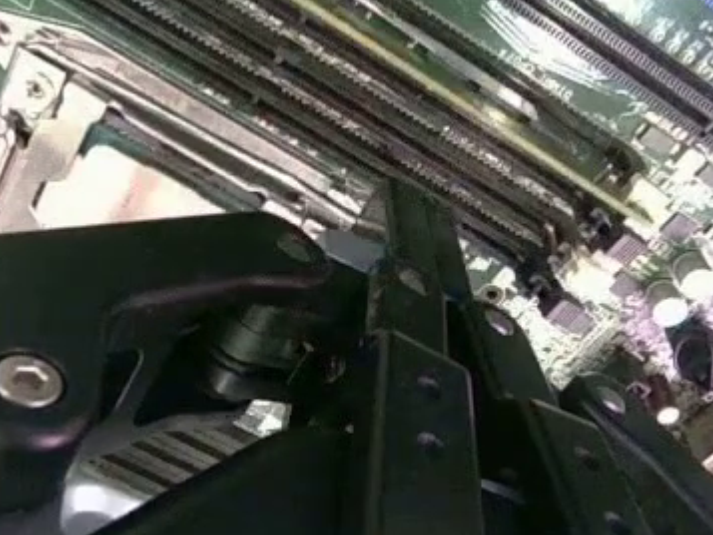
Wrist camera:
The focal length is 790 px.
> Under 9.2 inches from the camera, the surface at (502, 360)? Answer in JSON.
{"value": true}
> Under 8 inches from the camera, the surface at (102, 332)? Answer in JSON.
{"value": true}
> Under 4.2 inches from the camera, the surface at (654, 126)? Answer in JSON.
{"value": false}
> Under 6 inches from the camera, the surface at (186, 278)? Answer in JSON.
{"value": true}
